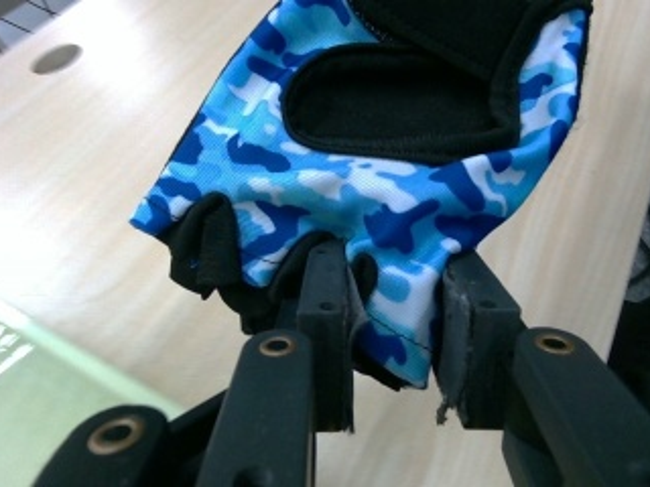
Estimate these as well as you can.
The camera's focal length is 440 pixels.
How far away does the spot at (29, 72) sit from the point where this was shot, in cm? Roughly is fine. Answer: roughly 44 centimeters
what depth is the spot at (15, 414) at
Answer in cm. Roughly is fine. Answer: roughly 23 centimeters
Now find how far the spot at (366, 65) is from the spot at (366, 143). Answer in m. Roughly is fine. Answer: roughly 0.02 meters
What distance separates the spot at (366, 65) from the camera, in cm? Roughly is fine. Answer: roughly 9 centimeters
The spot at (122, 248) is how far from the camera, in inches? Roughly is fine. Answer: roughly 11 inches
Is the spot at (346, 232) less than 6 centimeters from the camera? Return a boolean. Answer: false
